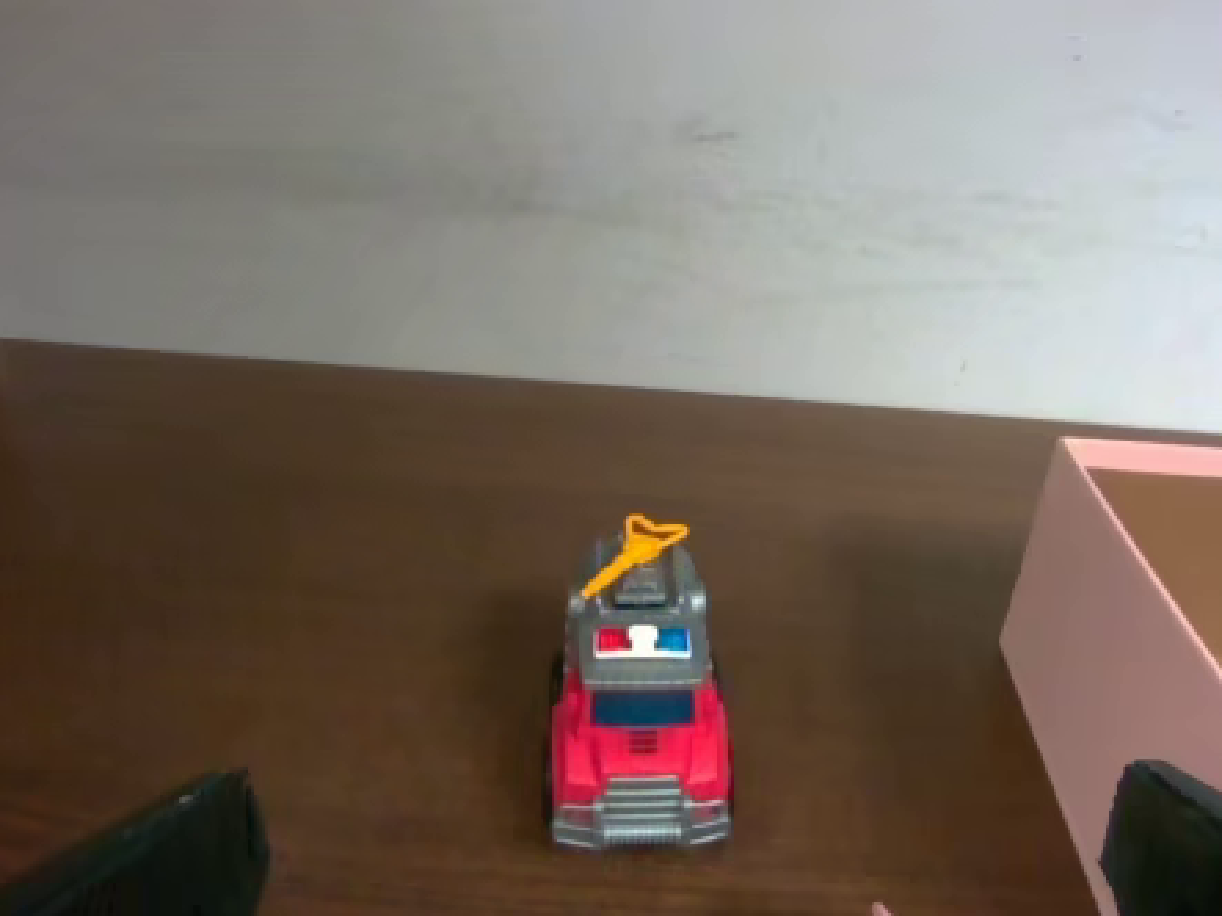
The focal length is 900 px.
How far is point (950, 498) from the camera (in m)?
0.520
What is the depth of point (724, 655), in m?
0.386
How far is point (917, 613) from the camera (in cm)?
41.9
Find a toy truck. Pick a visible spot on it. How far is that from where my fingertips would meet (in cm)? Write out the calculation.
Where the fingertips would meet: pixel (685, 816), depth ~ 9.5 cm
Toy truck: pixel (638, 787), depth ~ 27.8 cm
Forward = object depth - fingertip depth = 27.8 - 9.5 = 18.3 cm
Right of the fingertips ~ -1.6 cm
Down from the fingertips ~ 5.6 cm
Straight-line distance = sqrt(forward**2 + right**2 + down**2) = sqrt(18.3**2 + (-1.6)**2 + 5.6**2) = 19.2 cm
